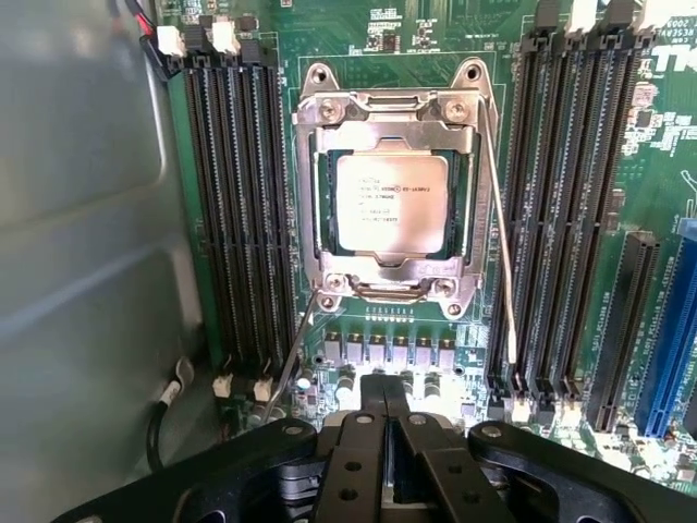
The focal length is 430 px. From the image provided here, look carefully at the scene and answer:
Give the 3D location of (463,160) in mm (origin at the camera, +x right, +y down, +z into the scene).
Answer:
(43, -39, 160)

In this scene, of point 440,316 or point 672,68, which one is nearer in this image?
point 672,68

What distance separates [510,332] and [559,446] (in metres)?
0.090

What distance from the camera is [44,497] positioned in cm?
13.0

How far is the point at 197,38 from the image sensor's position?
0.477 feet

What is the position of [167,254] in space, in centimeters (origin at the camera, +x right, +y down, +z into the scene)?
(-7.9, -0.5, 18.6)

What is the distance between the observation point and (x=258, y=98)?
16.6 cm

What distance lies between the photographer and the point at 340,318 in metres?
0.198

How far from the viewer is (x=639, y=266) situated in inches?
6.27

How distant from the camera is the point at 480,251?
0.174 meters

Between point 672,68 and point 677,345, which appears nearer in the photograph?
point 672,68

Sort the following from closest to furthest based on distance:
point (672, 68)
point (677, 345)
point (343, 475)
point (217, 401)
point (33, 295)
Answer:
point (343, 475), point (33, 295), point (672, 68), point (677, 345), point (217, 401)

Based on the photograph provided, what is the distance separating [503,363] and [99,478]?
166 millimetres

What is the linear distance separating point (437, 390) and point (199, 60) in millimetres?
169

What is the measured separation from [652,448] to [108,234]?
250 millimetres

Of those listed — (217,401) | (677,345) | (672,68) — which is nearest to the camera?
(672,68)

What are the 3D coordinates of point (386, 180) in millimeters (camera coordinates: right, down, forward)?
(15, -33, 164)

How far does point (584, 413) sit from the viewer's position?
19.6cm

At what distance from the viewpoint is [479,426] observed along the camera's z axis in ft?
0.344

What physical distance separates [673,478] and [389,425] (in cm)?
17.9

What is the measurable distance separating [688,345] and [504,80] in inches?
4.95

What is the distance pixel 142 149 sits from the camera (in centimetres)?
16.3
